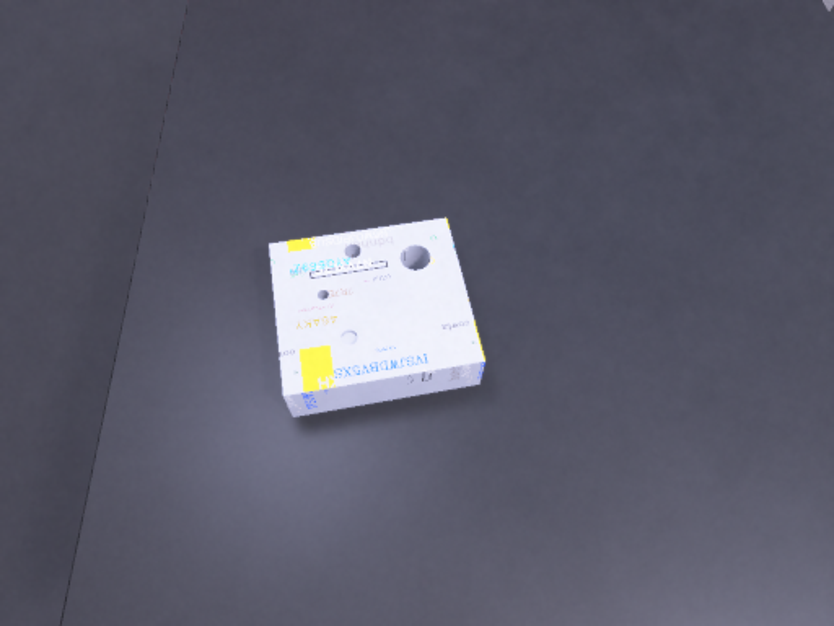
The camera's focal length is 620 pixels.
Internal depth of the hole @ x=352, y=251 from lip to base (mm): 11
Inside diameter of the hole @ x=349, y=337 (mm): 10
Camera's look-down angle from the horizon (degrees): 61
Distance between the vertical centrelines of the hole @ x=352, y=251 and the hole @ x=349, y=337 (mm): 64
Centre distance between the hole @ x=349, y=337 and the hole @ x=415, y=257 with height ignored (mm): 72
